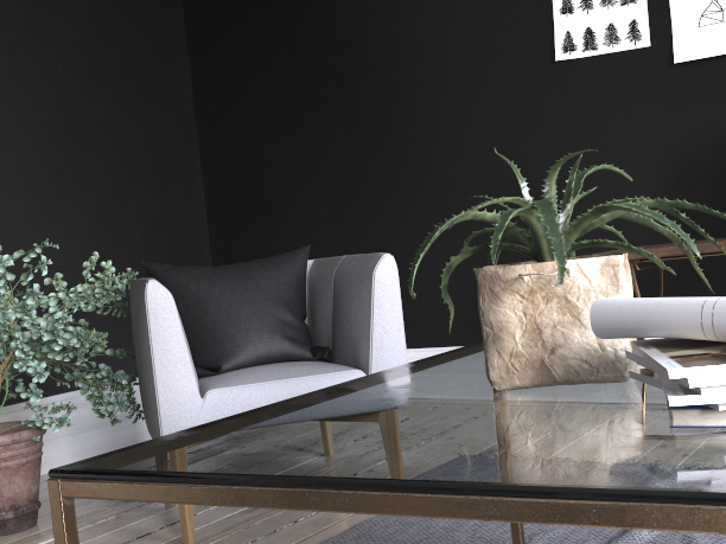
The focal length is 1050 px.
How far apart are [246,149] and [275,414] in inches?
156

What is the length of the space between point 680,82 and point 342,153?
5.30ft

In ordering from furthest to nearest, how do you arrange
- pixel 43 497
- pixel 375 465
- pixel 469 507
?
pixel 43 497 > pixel 375 465 > pixel 469 507

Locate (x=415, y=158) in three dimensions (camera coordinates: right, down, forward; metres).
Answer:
(0.25, -0.54, 5.00)

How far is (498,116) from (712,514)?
13.0 feet

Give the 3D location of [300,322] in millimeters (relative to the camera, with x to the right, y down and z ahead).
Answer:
(-209, 171, 3513)

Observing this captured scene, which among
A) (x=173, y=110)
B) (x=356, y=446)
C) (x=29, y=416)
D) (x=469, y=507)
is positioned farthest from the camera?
(x=173, y=110)

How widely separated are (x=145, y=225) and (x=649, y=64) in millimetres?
2476

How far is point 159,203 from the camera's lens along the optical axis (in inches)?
210

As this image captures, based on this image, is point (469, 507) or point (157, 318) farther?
point (157, 318)

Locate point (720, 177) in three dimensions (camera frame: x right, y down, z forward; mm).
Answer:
(1414, -377, 4325)

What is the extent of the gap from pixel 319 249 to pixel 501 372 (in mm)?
3687

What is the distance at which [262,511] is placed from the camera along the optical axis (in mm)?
3427

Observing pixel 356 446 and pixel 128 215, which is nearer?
pixel 356 446

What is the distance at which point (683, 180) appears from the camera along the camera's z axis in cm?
440

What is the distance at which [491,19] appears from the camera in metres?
4.76

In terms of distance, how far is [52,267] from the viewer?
4.67 m

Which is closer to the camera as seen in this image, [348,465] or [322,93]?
[348,465]

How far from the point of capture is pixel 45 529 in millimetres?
3452

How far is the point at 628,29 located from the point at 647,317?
3370 mm

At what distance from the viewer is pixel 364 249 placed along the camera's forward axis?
5.17 meters

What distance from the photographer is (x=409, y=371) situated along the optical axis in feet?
6.73

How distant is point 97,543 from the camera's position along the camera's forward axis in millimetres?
3200
